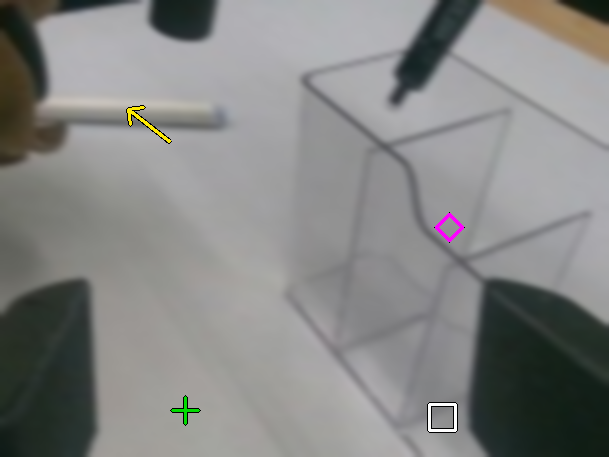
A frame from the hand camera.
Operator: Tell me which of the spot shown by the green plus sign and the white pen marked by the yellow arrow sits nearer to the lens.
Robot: The spot shown by the green plus sign
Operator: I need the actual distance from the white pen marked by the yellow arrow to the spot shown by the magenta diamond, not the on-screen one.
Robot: ~21.4 cm
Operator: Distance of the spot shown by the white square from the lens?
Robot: ~22.4 cm
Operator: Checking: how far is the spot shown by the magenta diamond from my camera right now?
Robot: ~27.2 cm
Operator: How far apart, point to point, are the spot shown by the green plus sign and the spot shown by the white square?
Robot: ~9.2 cm
